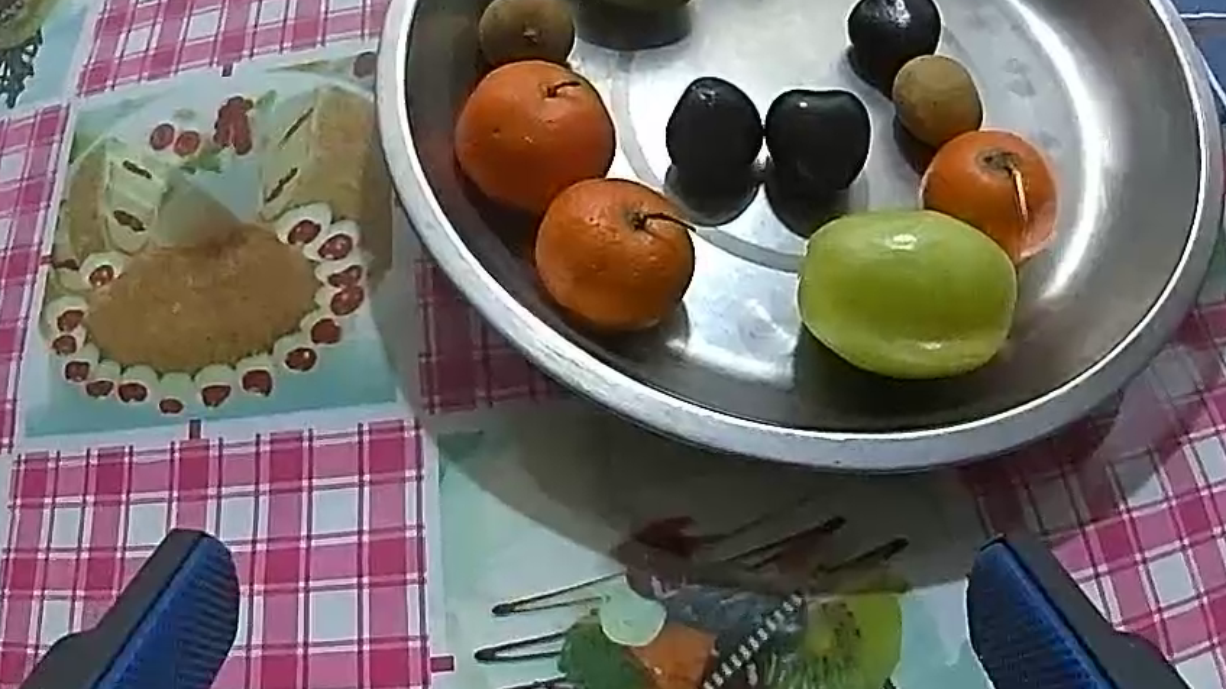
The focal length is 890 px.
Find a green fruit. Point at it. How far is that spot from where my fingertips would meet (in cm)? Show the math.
Where the fingertips would meet: pixel (604, 532), depth ≈ 12.9 cm
Green fruit: pixel (909, 294), depth ≈ 18.5 cm
Forward = object depth - fingertip depth = 18.5 - 12.9 = 5.6 cm
Right of the fingertips ≈ 6.7 cm
Down from the fingertips ≈ -3.5 cm
Straight-line distance = √(forward² + right² + down²) = √(5.6² + 6.7² + (-3.5)²) = 9.4 cm
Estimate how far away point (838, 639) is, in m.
0.173
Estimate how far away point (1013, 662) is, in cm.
9.1
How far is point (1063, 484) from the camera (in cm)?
18.8
